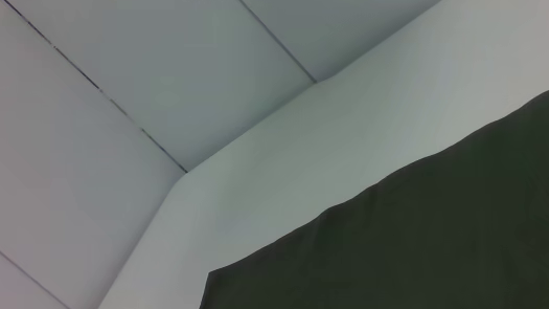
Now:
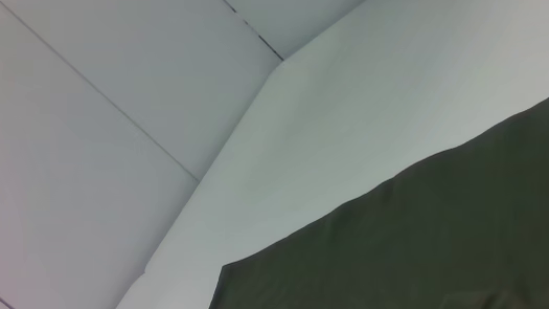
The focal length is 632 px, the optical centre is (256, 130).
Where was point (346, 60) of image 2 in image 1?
[256, 188]
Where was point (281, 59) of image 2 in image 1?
[185, 171]
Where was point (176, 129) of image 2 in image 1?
[59, 263]
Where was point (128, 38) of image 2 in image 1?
[3, 157]
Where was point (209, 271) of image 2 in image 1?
out of view
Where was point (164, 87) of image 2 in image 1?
[46, 213]
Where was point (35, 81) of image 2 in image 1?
out of view
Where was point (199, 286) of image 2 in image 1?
out of view
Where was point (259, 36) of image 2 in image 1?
[161, 147]
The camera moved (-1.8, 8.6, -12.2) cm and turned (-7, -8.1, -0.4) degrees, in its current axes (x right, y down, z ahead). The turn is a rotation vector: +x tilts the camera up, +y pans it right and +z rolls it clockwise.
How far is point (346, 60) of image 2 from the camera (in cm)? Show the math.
In image 1: (256, 188)
Lens distortion: small
Without the rotation = (256, 188) rotated by (7, 8.1, 0.4) degrees = (346, 111)
Disparity in y = 111 - 60 = 51 px
Pixels from centre = 111 - 130 = -19 px
Depth = (focal length × move down - pixels from centre × move ahead) / disparity = (632 × 8.6 - (-19) × (-12.2)) / 51 = (5435.2 - 231.8) / 51 = 5203.4 / 51 = 102.0 cm
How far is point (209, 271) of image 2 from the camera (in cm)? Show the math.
In image 1: out of view, so can't triangulate
Depth by eye ≈ 81.3 cm
